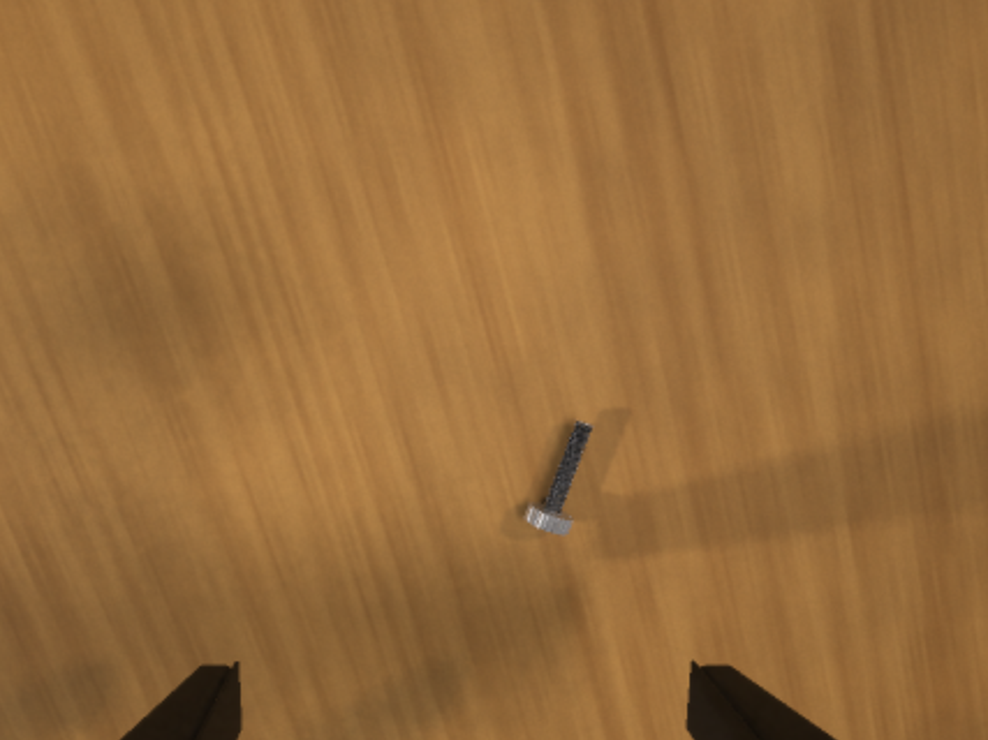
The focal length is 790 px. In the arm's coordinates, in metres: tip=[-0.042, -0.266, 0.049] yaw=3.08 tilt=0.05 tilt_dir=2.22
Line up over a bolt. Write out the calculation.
Bolt: at (561, 486)
Where the gripper would land: (442, 581)
Error right in the image ≈ 0.029 m
Error up in the image ≈ 0.029 m
Image right, in the arm's axes = (cos(yaw), sin(yaw)) = (cos(3.08), sin(3.08)) = (-0.998, 0.062)
Image up, in the arm's axes = (-sin(yaw), cos(yaw)) = (-0.062, -0.998)
Move = error right × image right + error up × image up = 0.029 × (-0.998, 0.062) + 0.029 × (-0.062, -0.998) = (-0.031, -0.027) m
Goal = tip + move = (-0.042, -0.266) + (-0.031, -0.027) = (-0.073, -0.293) m
Length of the move = √((-0.031)² + (-0.027)²) = 0.041 m
Lined up before the move (within 0.02 m)? 0.041 ≥ 0.02, so no
